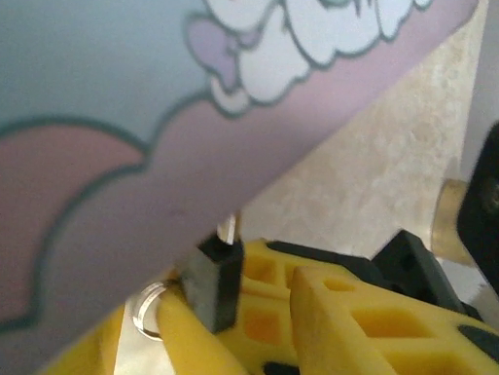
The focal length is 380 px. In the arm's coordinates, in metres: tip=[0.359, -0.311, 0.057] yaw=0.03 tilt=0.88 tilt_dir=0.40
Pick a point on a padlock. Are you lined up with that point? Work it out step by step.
Padlock: pixel (209, 273)
Spot straight below the gripper: (207, 284)
Offset right in the picture ≈ 0.000 m
Offset up in the picture ≈ 0.003 m
Picture right, in the arm's axes = (cos(yaw), sin(yaw)) = (cos(0.03), sin(0.03)) = (1.000, 0.030)
Picture up, in the arm's axes = (-sin(yaw), cos(yaw)) = (-0.030, 1.000)
Move = offset right × picture right + offset up × picture up = 0.000 × (1.000, 0.030) + 0.003 × (-0.030, 1.000) = (0.000, 0.003) m
Target = tip + move = (0.359, -0.311) + (0.000, 0.003) = (0.359, -0.308) m
Distance to move = √(0.000² + 0.003²) = 0.003 m
Lined up (within 0.02 m)? 0.003 < 0.02, so yes
